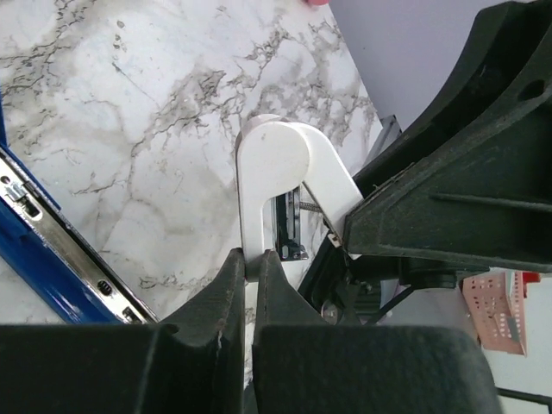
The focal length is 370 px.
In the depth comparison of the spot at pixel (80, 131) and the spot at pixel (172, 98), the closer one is the spot at pixel (80, 131).
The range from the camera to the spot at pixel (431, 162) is thirteen centimetres.
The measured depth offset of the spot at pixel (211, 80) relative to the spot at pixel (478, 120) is twenty centimetres.
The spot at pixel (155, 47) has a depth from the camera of twenty-nine centimetres.
